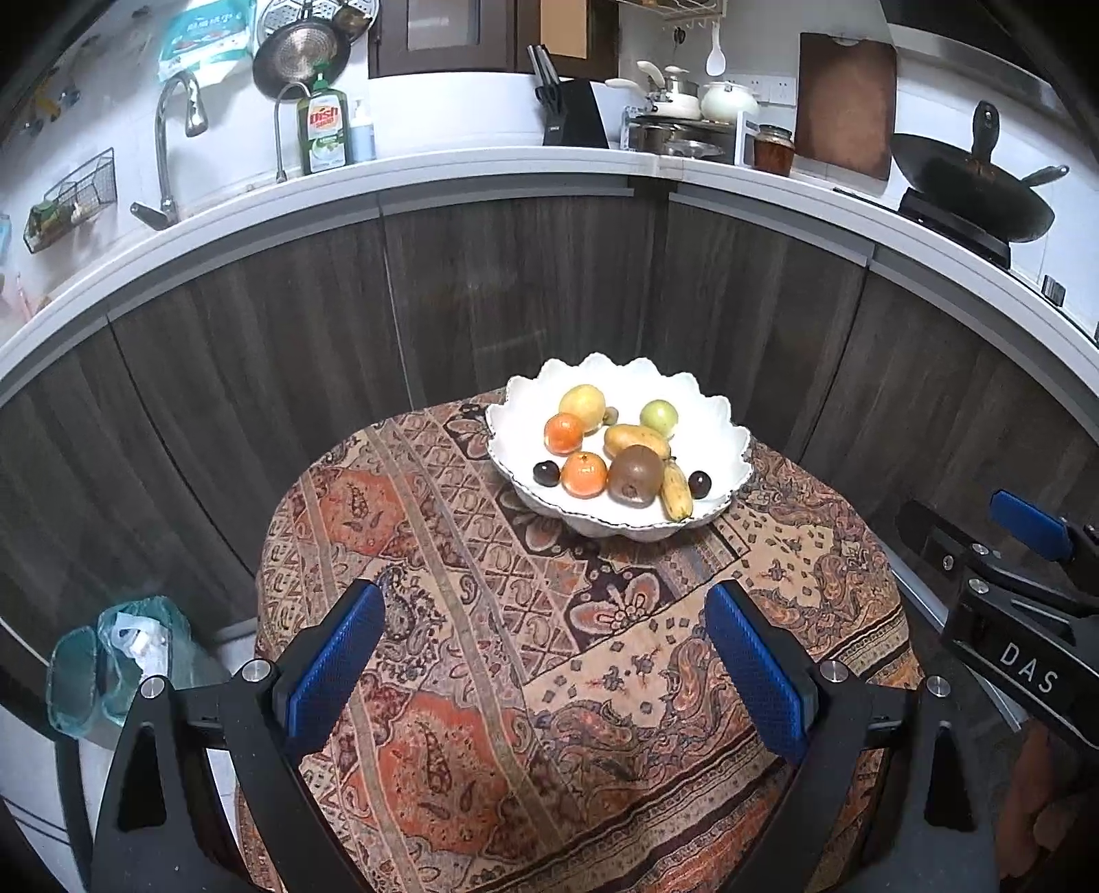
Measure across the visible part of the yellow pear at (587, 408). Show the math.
Actual span ~ 5.3 cm
Edge pixels: (567, 391), (602, 420)
Span in pixels = sqrt((602 - 567)**2 + (420 - 391)**2) = 45 px
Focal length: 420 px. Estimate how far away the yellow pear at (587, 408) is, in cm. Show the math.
Depth = focal length * actual span / span in pixels = 420 * 5.3 / 45 = 49.5 cm
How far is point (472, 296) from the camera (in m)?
0.569
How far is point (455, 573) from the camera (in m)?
0.372
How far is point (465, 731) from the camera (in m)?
0.262
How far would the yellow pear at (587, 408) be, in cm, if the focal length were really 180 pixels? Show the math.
Depth = focal length * actual span / span in pixels = 180 * 5.3 / 45 = 21.2 cm
